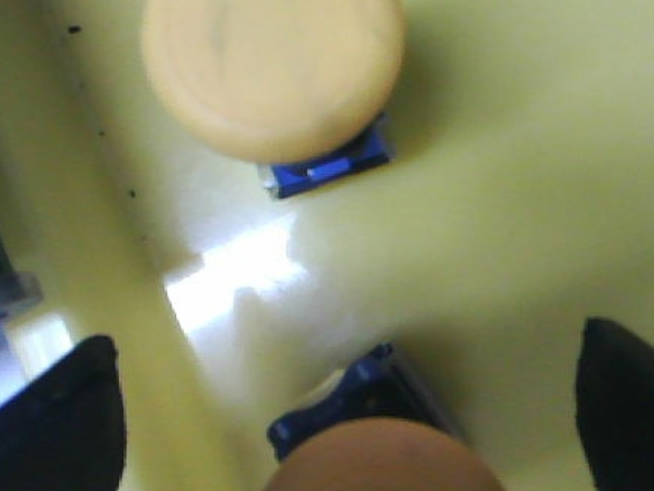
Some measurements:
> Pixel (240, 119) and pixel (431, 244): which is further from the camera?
pixel (431, 244)
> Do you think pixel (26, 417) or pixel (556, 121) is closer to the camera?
pixel (26, 417)
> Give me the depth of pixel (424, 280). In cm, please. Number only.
17.6
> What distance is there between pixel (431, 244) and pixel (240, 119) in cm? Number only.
8.5
